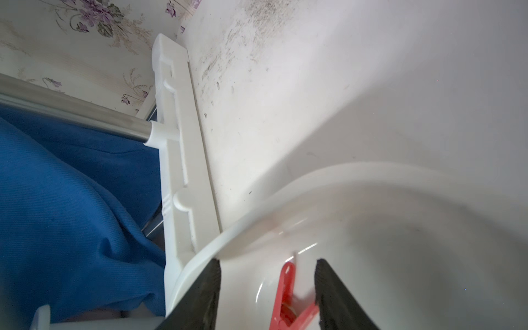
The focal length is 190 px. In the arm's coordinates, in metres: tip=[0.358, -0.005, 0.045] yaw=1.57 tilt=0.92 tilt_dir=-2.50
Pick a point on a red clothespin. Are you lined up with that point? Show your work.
Red clothespin: at (287, 297)
Going straight down, the gripper lands at: (302, 255)
Gap right in the picture ≈ -0.011 m
Gap up in the picture ≈ -0.026 m
Picture right, in the arm's axes = (cos(yaw), sin(yaw)) = (cos(1.57), sin(1.57)) = (0.001, 1.000)
Picture up, in the arm's axes = (-sin(yaw), cos(yaw)) = (-1.000, 0.001)
Move = gap right × picture right + gap up × picture up = -0.011 × (0.001, 1.000) + (-0.026) × (-1.000, 0.001) = (0.026, -0.011) m
New position = tip + move = (0.358, -0.005) + (0.026, -0.011) = (0.384, -0.016) m
Length of the move = √(0.026² + (-0.011)²) = 0.028 m
Lined up (within 0.02 m)? 0.028 ≥ 0.02, so no
